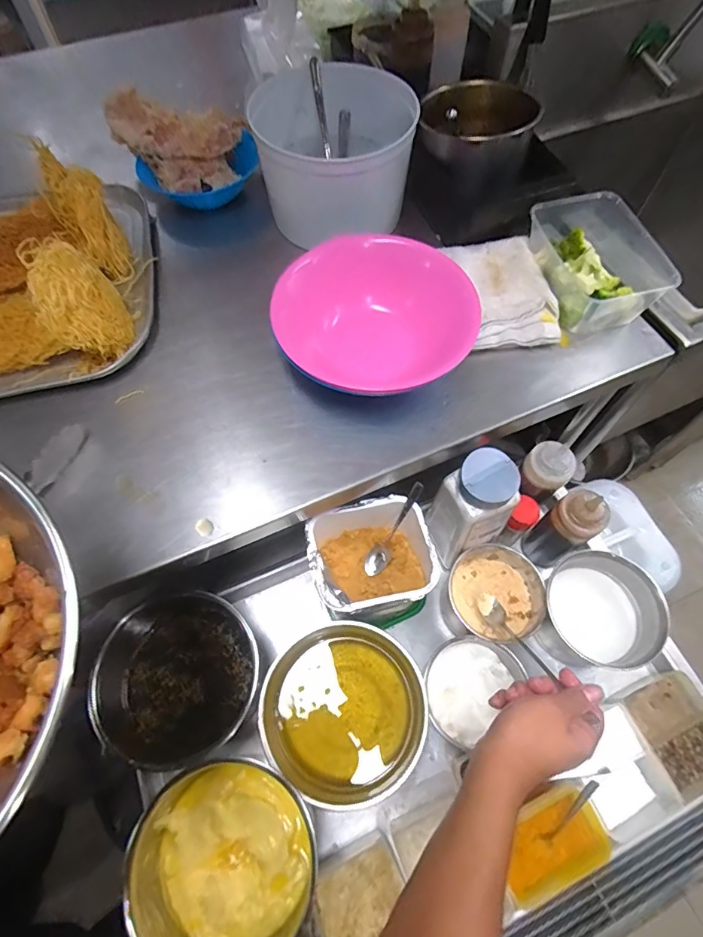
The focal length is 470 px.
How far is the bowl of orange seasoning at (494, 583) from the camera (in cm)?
62.2
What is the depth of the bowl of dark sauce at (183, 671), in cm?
54.5
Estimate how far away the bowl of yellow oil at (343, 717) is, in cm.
54.5
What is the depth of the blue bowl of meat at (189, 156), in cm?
69.0
